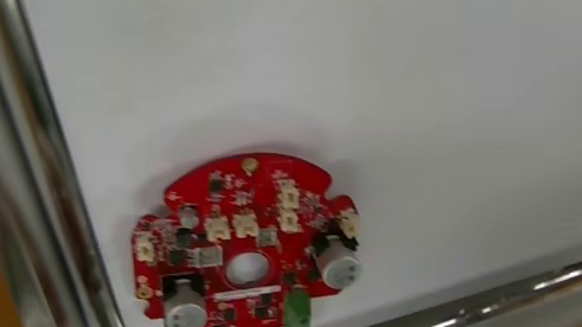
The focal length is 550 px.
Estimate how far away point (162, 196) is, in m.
0.217
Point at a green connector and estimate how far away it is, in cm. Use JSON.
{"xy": [295, 306], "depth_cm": 22.5}
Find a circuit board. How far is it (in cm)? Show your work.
Location: (240, 245)
Opposite edges: (133, 239), (354, 251)
Size in the image = sqrt((354 - 133)**2 + (251 - 239)**2) = 221 px
Real size ~ 8.6 cm
Depth = focal length * real size / size in the image = 550 * 8.6 / 221 = 21.4 cm
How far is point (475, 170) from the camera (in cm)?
23.9
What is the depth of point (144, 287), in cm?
21.6
